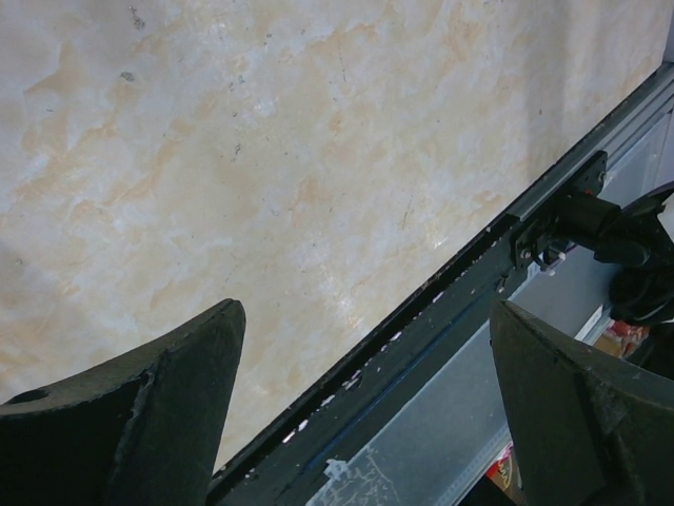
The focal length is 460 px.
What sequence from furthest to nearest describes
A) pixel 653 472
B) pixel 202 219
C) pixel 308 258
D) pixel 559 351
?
pixel 308 258 > pixel 202 219 > pixel 559 351 > pixel 653 472

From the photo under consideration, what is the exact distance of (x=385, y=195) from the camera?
1.200 feet

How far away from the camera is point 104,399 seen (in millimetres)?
75

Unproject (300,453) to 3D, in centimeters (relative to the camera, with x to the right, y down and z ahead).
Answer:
(-3.5, 19.7, 44.9)

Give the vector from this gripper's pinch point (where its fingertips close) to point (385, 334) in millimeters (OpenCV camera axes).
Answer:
(41, 64, 312)

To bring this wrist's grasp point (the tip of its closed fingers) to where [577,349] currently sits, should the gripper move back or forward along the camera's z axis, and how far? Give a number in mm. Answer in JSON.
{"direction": "back", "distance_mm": 52}

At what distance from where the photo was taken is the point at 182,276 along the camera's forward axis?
0.935 feet

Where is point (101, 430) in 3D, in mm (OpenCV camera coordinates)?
(-36, 28, 72)

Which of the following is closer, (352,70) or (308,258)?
(352,70)

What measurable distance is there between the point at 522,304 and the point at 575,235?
0.447 ft

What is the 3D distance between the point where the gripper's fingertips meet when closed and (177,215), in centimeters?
15.9

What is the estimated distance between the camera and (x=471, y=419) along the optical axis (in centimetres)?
69.6

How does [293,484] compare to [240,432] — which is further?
[293,484]

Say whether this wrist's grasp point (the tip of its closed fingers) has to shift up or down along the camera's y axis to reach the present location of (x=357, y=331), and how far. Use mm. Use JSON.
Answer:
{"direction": "down", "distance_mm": 54}

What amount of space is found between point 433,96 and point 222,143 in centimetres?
17.5

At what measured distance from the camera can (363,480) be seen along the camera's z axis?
0.553m

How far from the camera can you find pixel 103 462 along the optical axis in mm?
73

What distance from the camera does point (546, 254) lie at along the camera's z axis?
1.947ft

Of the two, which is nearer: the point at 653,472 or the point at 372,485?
the point at 653,472

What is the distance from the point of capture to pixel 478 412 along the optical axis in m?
0.707

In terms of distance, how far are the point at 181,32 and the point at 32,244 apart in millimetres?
125

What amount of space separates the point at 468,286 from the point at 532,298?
189 mm

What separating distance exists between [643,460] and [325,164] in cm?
27.2

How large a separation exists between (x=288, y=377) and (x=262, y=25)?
270 millimetres

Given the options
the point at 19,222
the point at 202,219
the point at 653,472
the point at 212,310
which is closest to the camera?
the point at 653,472

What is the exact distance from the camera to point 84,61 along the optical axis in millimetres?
207

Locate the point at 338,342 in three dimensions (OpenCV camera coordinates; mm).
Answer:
(2, 80, 413)
